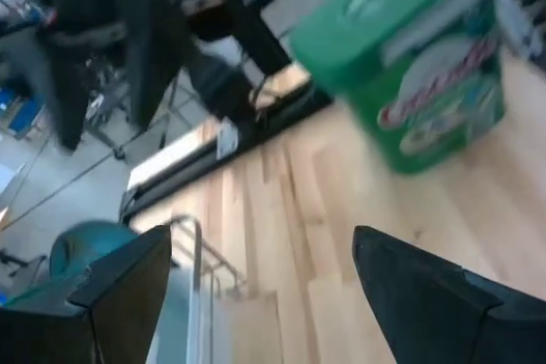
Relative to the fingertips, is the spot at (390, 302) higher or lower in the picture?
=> In the picture, the spot at (390, 302) appears lower than the fingertips.
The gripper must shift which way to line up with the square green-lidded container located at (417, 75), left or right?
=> Should be right.
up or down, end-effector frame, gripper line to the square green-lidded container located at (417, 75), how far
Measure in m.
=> Target offset 0.042 m up.
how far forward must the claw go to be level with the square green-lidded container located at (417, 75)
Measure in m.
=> 0.217 m more.
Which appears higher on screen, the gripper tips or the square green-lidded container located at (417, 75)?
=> The square green-lidded container located at (417, 75) is higher in the picture.
